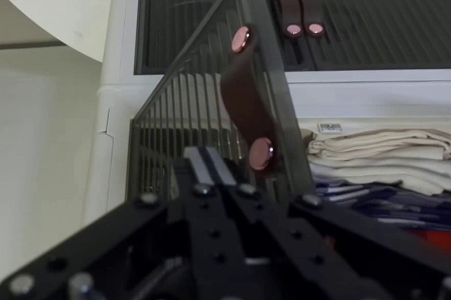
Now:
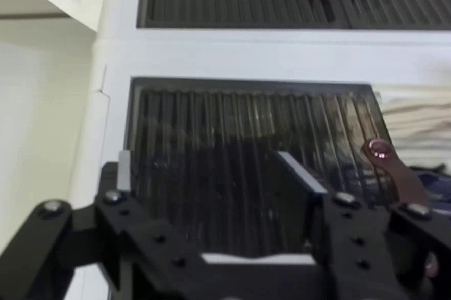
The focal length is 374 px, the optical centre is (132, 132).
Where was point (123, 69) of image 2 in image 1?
[124, 112]
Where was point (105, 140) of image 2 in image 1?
[111, 175]
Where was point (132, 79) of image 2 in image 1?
[131, 121]
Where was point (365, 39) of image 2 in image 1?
[329, 79]
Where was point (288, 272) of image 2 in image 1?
on the gripper
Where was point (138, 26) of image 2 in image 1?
[135, 73]
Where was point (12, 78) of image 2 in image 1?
[21, 103]
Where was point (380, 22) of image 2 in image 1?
[343, 62]
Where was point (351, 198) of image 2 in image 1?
on the gripper
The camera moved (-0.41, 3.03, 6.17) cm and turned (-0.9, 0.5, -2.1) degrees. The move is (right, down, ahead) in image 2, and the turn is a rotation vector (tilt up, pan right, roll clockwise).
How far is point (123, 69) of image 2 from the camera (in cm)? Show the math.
In image 1: (124, 112)
Lens distortion: small
Corrected for the turn = (124, 112) rotated by (0.9, -0.5, 2.1) degrees = (122, 106)
Disparity in y = 106 - 69 = 37 px
Pixels from centre = 106 - 132 = -26 px
Depth = (focal length · move down - pixels from centre · move ahead) / disparity = (374 · 3.03 - (-26) · 6.17) / 37 = (1133.22 - (-160.42)) / 37 = 1293.64 / 37 = 35.0 cm
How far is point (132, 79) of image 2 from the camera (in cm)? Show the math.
In image 1: (131, 121)
Lens distortion: small
Corrected for the turn = (131, 121) rotated by (0.9, -0.5, 2.1) degrees = (128, 115)
Disparity in y = 115 - 79 = 36 px
Pixels from centre = 115 - 132 = -17 px
Depth = (focal length · move down - pixels from centre · move ahead) / disparity = (374 · 3.03 - (-17) · 6.17) / 36 = (1133.22 - (-104.89)) / 36 = 1238.11 / 36 = 34.4 cm
